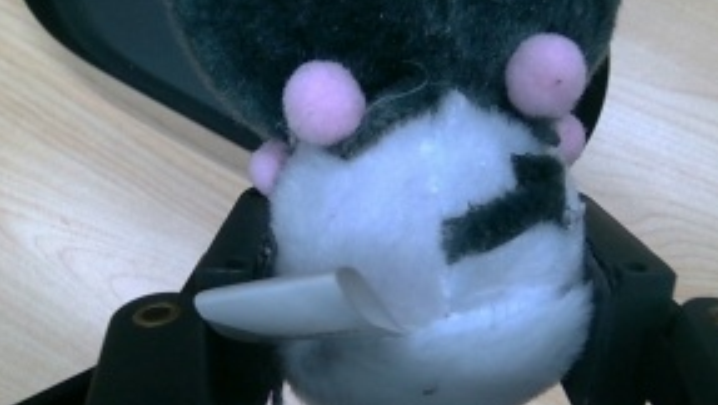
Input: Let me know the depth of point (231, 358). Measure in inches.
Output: 2.9
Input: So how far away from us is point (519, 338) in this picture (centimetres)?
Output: 6.5
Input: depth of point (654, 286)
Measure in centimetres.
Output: 7.2
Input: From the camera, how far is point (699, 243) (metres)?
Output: 0.265
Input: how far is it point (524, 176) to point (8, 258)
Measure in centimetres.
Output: 29.8
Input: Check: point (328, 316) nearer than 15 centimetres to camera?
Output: Yes.
